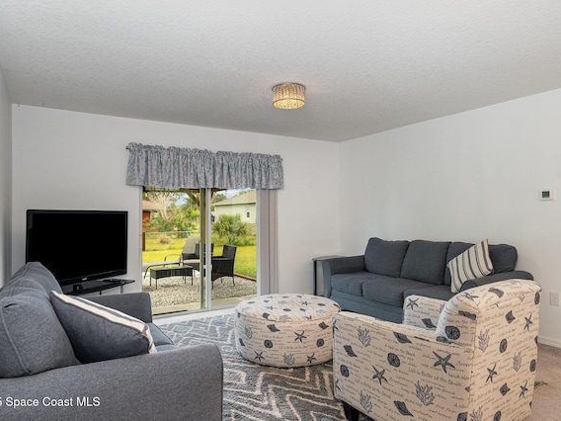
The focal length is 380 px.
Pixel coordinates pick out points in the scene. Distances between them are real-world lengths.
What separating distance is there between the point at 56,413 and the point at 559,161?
4.31 metres

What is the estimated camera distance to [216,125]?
4948mm

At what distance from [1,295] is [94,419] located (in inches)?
33.2

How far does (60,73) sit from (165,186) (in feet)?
6.03

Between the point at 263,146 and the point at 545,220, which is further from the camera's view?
the point at 263,146

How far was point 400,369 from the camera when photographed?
6.42 feet

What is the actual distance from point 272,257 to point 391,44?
352cm

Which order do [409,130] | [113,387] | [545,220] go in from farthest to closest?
[409,130], [545,220], [113,387]

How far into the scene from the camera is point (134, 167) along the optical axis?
4.53 metres

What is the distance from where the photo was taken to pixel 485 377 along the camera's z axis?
1839 millimetres

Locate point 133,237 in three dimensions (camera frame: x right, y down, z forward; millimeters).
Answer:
(-1776, 329, 4591)

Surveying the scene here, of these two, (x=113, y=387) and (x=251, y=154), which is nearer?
(x=113, y=387)

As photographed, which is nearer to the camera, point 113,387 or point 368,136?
point 113,387

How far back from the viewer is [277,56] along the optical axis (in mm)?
2815

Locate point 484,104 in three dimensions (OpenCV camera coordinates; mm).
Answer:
(2211, -1151, 4100)

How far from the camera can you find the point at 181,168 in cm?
483

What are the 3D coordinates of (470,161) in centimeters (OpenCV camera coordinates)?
(219, -56, 436)

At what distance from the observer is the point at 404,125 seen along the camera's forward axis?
16.5 feet

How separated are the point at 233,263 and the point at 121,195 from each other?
1.77 metres

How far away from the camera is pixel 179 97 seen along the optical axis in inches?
148

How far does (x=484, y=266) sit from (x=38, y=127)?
4800mm

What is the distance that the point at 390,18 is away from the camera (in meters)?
2.29

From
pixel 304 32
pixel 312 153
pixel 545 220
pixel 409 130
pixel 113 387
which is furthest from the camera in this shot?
pixel 312 153
